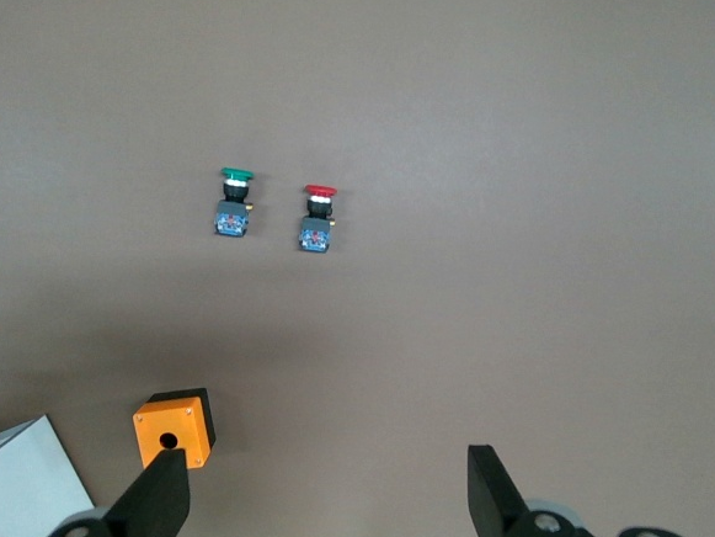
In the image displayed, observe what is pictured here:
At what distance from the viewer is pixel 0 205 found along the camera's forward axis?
1.895 ft

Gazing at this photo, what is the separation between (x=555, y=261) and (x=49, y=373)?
673 mm

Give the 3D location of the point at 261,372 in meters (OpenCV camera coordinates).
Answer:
(-0.126, 0.137, 0.623)

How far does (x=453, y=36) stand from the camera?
1.873 feet

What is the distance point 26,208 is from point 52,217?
0.104 feet

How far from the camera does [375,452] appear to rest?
647 millimetres

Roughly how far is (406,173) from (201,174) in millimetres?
252

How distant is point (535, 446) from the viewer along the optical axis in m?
0.655

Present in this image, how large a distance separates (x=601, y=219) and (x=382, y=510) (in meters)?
0.494

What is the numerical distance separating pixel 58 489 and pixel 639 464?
78.4 centimetres

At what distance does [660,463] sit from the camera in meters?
0.667

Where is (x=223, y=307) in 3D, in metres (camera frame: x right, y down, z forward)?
(-0.171, 0.050, 0.609)

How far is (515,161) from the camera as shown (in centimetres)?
59.6

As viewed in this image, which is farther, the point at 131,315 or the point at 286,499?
the point at 286,499

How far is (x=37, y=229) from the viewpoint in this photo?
58.4 centimetres

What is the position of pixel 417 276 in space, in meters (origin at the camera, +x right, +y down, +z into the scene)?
(0.078, 0.011, 0.613)

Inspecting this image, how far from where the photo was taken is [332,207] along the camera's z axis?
0.596m

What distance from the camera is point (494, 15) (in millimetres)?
569

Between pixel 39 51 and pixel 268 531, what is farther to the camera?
pixel 268 531

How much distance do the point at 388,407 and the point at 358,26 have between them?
1.570ft

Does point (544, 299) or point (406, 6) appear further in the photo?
point (544, 299)
